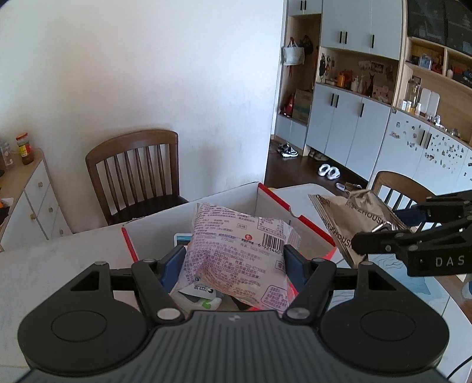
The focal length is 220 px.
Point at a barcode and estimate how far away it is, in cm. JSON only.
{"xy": [273, 242], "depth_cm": 13.8}
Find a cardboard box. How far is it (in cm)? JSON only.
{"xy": [302, 105], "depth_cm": 252.2}
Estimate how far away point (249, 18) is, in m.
0.86
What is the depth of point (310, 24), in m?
2.17
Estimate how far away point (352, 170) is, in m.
2.12
